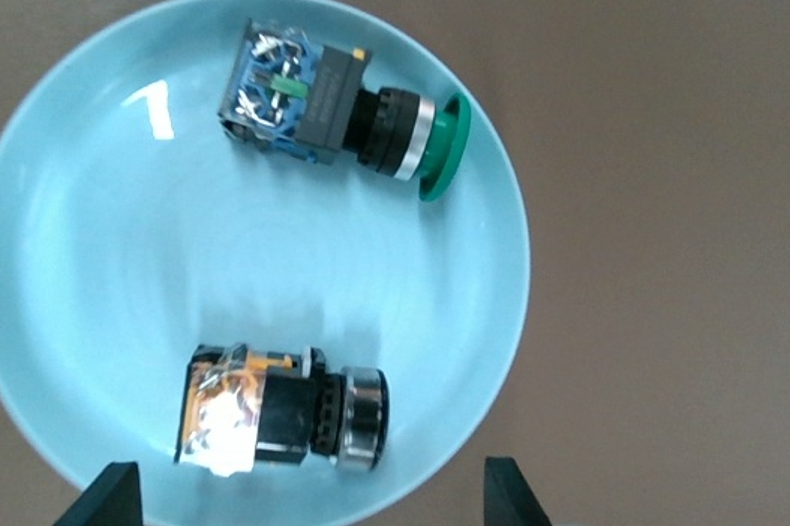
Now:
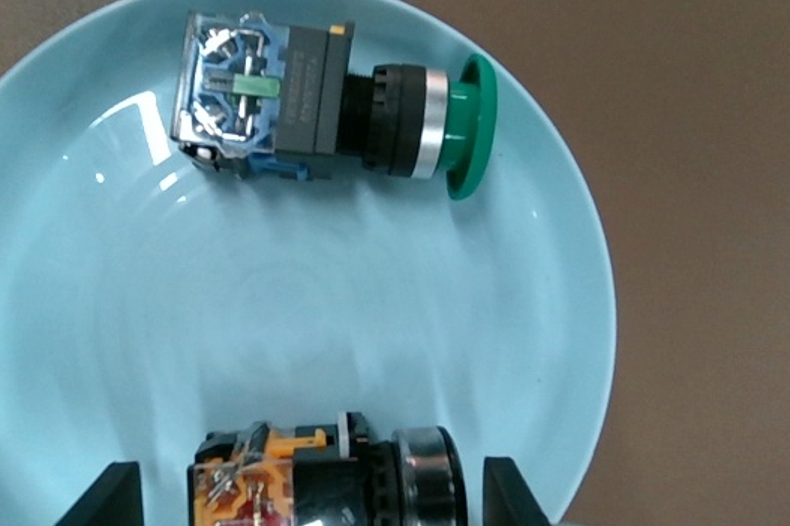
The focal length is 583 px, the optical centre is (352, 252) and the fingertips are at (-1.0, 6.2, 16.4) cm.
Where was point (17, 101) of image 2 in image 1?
[96, 58]
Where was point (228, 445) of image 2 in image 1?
[217, 354]
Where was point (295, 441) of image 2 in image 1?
[268, 361]
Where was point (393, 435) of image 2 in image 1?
[342, 370]
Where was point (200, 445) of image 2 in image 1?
[195, 351]
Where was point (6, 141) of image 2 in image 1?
[81, 88]
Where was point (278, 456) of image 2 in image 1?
[255, 368]
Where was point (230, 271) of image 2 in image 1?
[238, 223]
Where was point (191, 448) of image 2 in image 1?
[187, 352]
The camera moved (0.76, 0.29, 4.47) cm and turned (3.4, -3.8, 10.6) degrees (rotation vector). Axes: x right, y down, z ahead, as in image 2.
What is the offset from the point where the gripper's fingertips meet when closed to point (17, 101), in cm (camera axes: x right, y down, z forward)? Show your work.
In image 1: (96, 58)
Lens distortion: small
Without the rotation = (96, 58) rotated by (-3.4, 3.8, -10.6) degrees = (118, 145)
Disparity in x = 118 - 17 = 101 px
Pixels from centre = 118 - 352 = -234 px
Depth = (focal length * move right - pixels from centre * move ahead) / disparity = (583 * 0.76 - (-234) * 4.47) / 101 = (443.08 - (-1045.98)) / 101 = 1489.06 / 101 = 14.7 cm
Right of the camera = (x - centre x) * depth / focal length = (17 - 352) * 14.7 / 583 = -8.4 cm
Down from the camera = (y - centre y) * depth / focal length = (101 - 252) * 14.7 / 583 = -3.8 cm
Offset = (right, down, depth) - fingertips = (-8.4, -3.8, 14.7) - (-1.0, 6.2, 16.4) = (-7.4, -10.0, -1.7) cm
If I closed now, would that point be between the fingertips? no
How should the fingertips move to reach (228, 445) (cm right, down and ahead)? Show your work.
In image 1: (217, 354)
Lens distortion: small
Without the rotation = (217, 354) rotated by (-3.4, 3.8, -10.6) degrees = (280, 408)
Disparity in x = 280 - 228 = 52 px
Pixels from centre = 280 - 352 = -72 px
Depth = (focal length * move right - pixels from centre * move ahead) / disparity = (583 * 0.76 - (-72) * 4.47) / 52 = (443.08 - (-321.84)) / 52 = 764.92 / 52 = 14.7 cm
Right of the camera = (x - centre x) * depth / focal length = (228 - 352) * 14.7 / 583 = -3.1 cm
Down from the camera = (y - centre y) * depth / focal length = (445 - 252) * 14.7 / 583 = 4.9 cm
Offset = (right, down, depth) - fingertips = (-3.1, 4.9, 14.7) - (-1.0, 6.2, 16.4) = (-2.1, -1.3, -1.7) cm
If I closed now, would that point be between the fingertips? maybe
